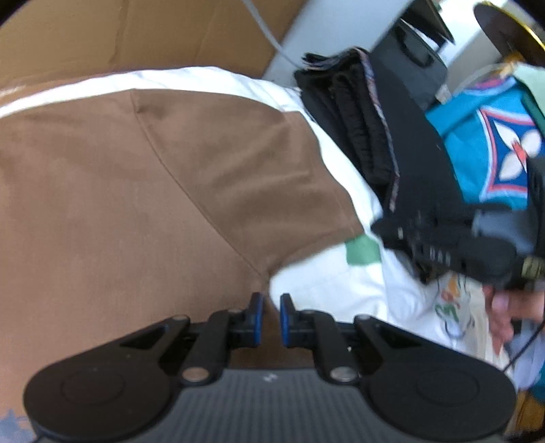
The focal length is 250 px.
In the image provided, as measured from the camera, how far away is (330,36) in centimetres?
28.6

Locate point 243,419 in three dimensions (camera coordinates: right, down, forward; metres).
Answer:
(-0.006, 0.038, 0.043)

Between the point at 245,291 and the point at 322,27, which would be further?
the point at 322,27

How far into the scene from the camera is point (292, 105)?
0.949ft

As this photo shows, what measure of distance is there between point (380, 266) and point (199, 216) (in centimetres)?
15.9

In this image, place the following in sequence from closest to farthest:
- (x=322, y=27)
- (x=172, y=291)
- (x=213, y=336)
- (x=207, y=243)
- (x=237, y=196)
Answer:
1. (x=213, y=336)
2. (x=172, y=291)
3. (x=207, y=243)
4. (x=237, y=196)
5. (x=322, y=27)

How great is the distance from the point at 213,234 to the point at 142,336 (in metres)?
0.09

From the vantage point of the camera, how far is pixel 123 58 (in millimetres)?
212

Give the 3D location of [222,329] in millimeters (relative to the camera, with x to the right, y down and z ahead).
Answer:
(-17, 33, 86)

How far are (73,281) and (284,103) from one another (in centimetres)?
29.2

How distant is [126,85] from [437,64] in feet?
2.59

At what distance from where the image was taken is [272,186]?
19.6cm

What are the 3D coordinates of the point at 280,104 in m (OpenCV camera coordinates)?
(0.014, -0.167, 0.279)

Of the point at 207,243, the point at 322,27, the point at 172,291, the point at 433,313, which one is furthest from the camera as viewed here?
the point at 322,27

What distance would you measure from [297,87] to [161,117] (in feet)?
0.85

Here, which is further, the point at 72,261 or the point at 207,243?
the point at 207,243

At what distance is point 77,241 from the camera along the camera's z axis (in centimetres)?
11.2

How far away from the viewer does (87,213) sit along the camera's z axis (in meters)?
0.12

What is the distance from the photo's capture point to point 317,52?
31.0 cm

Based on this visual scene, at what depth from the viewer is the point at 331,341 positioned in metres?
0.08

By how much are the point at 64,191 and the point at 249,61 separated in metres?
0.30

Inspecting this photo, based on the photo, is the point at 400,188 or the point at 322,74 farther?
the point at 322,74

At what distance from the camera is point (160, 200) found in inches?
5.86
